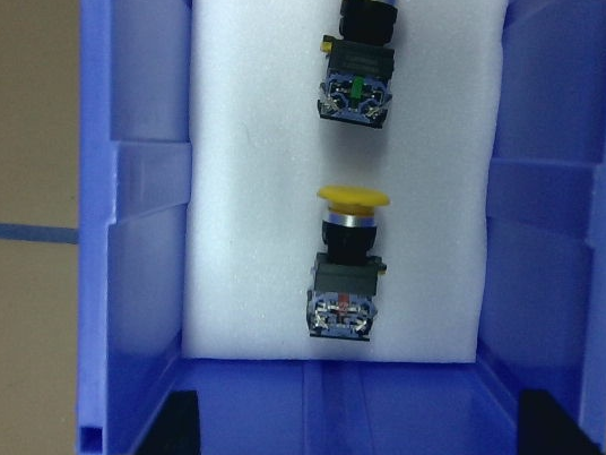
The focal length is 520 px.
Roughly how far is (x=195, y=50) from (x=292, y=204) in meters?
0.098

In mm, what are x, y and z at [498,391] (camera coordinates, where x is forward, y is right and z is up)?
(269, 100, -84)

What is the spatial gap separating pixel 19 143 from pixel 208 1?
146mm

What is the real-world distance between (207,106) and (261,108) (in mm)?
29

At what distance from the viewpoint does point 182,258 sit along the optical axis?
29.4 cm

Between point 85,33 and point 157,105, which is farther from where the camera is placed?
point 157,105

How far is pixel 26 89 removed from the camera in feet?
1.041

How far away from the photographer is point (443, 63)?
0.923 ft

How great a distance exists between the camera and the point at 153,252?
24.5 centimetres

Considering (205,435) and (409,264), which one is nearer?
(205,435)

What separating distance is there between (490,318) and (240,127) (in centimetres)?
17.3

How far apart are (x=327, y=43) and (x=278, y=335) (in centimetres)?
16.1

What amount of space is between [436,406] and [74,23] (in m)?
0.296

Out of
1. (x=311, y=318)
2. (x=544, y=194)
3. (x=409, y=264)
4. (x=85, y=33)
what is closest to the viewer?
(x=85, y=33)

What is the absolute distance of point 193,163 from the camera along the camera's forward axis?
0.291 m

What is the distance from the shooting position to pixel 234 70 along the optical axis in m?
0.284

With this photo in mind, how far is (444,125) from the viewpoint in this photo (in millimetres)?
285

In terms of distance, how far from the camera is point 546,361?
0.726 feet

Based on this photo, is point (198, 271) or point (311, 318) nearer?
point (311, 318)

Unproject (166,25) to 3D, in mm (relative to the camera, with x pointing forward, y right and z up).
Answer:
(246, -64, 95)

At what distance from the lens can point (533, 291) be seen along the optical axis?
0.236 meters

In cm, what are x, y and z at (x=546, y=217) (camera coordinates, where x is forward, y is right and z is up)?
(22.1, 10.5, 0.4)

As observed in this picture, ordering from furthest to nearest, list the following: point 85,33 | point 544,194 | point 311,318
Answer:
point 311,318 → point 544,194 → point 85,33
